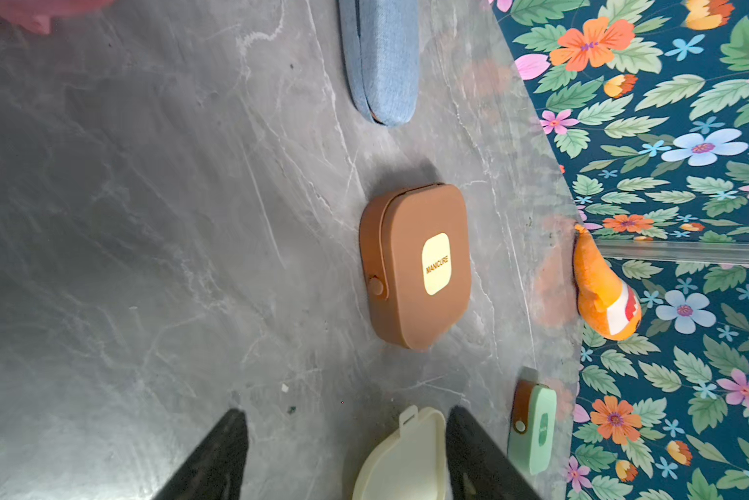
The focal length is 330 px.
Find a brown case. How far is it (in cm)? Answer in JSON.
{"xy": [416, 270], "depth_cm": 22.9}
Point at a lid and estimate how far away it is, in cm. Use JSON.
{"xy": [400, 490], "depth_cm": 26.4}
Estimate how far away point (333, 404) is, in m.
0.21
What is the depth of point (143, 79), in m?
0.14
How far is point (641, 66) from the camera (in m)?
0.42
